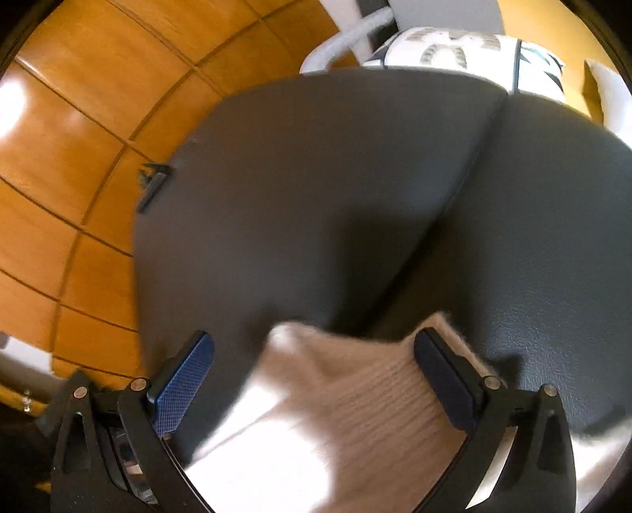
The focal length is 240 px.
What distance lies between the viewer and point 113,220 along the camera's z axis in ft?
2.322

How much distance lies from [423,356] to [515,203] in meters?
0.126

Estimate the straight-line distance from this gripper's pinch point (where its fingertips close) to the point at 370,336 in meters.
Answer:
0.043

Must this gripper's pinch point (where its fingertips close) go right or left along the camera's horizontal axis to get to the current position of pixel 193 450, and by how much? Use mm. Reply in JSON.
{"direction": "left", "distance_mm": 123}

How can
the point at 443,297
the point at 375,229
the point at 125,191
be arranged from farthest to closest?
1. the point at 125,191
2. the point at 375,229
3. the point at 443,297

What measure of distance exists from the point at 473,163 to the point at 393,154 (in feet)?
0.245

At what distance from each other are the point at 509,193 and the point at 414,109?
143 millimetres

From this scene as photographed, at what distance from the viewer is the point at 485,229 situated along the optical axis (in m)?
0.133

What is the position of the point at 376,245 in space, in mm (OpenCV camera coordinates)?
(47, -14, 174)

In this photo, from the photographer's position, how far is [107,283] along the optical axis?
775 millimetres

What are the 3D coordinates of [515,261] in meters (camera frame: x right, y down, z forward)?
(0.128, -0.002, 0.114)

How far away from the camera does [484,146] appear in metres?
0.150

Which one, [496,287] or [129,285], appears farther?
[129,285]

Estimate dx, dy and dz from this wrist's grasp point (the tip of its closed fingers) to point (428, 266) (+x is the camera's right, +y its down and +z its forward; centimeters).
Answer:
(7.5, -3.5, 1.7)

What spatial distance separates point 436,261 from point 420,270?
13mm

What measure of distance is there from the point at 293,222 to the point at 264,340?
0.113m

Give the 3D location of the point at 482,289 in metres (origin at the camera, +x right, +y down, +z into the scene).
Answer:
(0.104, 0.016, 0.122)

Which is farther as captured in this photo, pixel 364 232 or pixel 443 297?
pixel 364 232

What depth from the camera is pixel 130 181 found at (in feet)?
2.265

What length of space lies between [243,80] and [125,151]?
53.2 cm

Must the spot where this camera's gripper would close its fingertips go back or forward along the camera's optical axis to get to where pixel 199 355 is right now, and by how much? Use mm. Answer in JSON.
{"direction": "back", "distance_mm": 34}

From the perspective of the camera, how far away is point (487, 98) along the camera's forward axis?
160 mm

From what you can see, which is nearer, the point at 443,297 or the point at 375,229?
the point at 443,297

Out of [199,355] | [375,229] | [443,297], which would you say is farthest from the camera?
[375,229]

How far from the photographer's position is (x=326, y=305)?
17.7cm

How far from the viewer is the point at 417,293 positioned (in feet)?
0.473

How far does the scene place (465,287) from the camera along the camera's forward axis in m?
0.129
